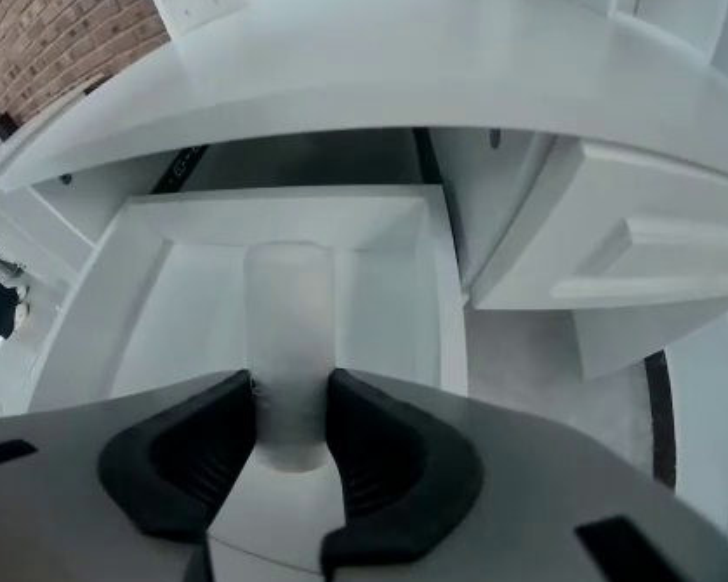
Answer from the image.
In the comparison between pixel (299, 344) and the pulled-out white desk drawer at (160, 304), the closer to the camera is pixel (299, 344).
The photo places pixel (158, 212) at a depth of 20.6 centimeters.
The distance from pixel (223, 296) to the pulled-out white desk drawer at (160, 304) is 8.0 centimeters.
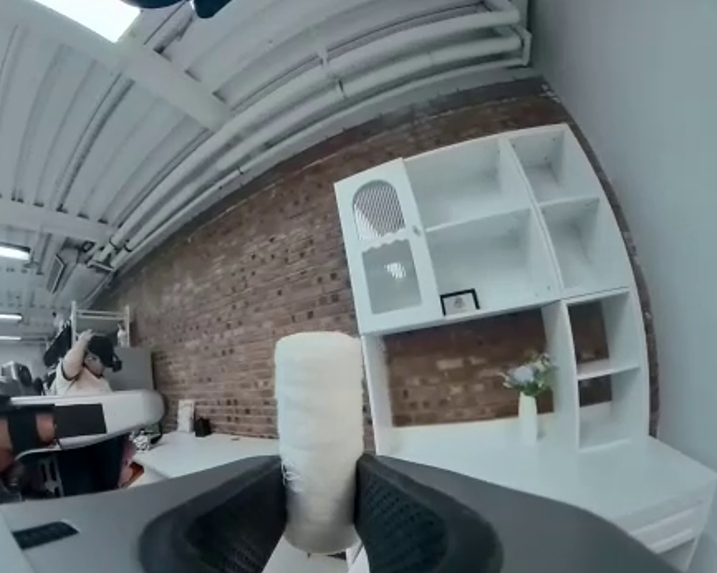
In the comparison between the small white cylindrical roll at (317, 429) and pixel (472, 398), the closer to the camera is the small white cylindrical roll at (317, 429).
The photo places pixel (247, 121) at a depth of 123.5 centimeters.
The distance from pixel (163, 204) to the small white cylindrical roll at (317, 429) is 238.4 centimeters.
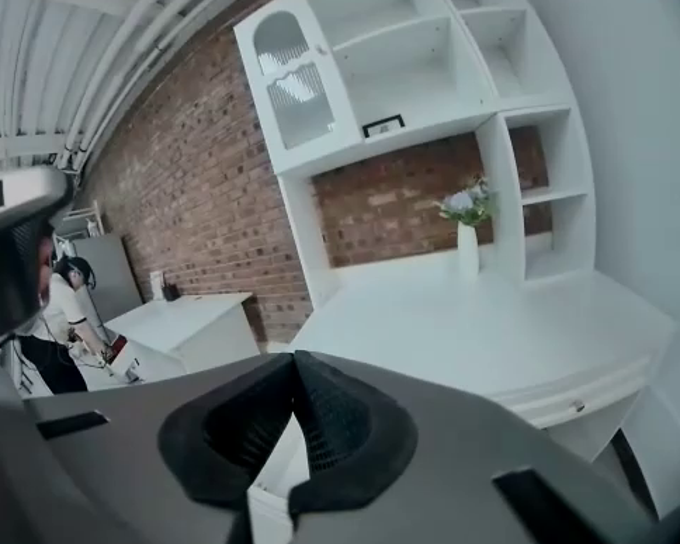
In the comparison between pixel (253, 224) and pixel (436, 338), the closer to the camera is pixel (436, 338).
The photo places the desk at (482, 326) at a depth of 52.2 centimeters.
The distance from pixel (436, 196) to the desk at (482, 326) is 54.1 centimeters.
